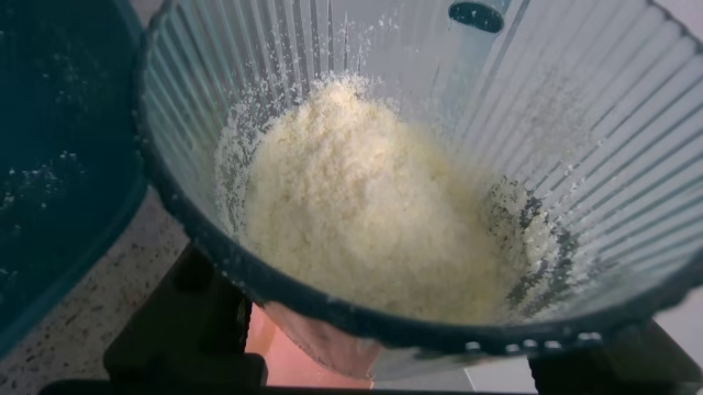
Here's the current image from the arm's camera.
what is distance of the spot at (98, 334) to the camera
~16.3 centimetres
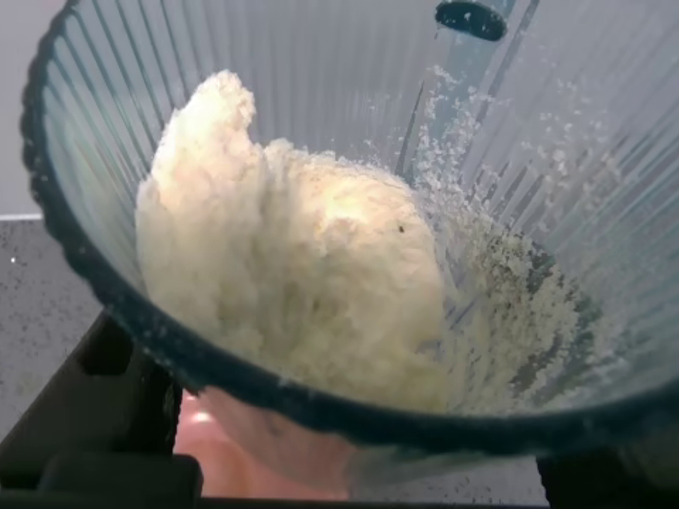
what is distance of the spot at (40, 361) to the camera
~27.6 centimetres
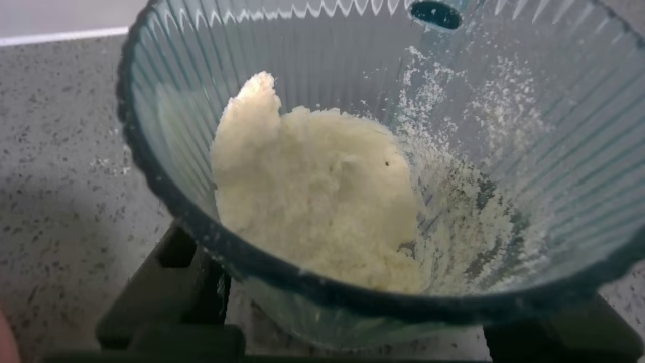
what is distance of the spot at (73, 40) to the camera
~20.1 centimetres
